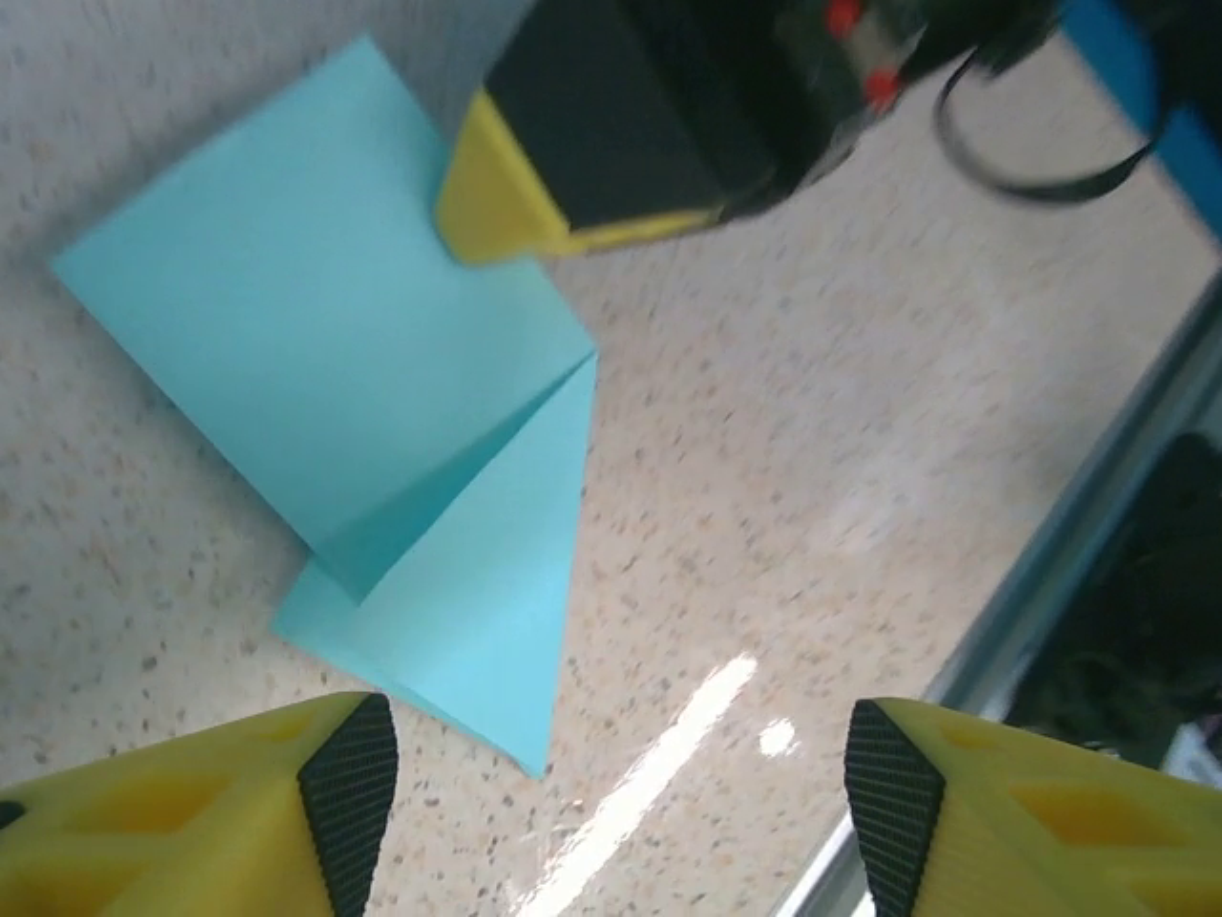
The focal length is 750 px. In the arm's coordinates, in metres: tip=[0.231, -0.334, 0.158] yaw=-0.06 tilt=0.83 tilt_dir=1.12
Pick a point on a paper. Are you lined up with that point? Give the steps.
Paper: pixel (401, 392)
Spot straight below the gripper: (444, 695)
Offset right in the picture ≈ -0.022 m
Offset up in the picture ≈ 0.076 m
Picture right, in the arm's axes = (cos(yaw), sin(yaw)) = (cos(-0.06), sin(-0.06)) = (0.998, -0.060)
Picture up, in the arm's axes = (-sin(yaw), cos(yaw)) = (0.060, 0.998)
Move = offset right · picture right + offset up · picture up = -0.022 · (0.998, -0.060) + 0.076 · (0.060, 0.998) = (-0.017, 0.077) m
Goal = tip + move = (0.231, -0.334) + (-0.017, 0.077) = (0.214, -0.257) m
Distance to move = √((-0.017)² + 0.077²) = 0.079 m
Lined up (within 0.02 m)? 0.079 ≥ 0.02, so no
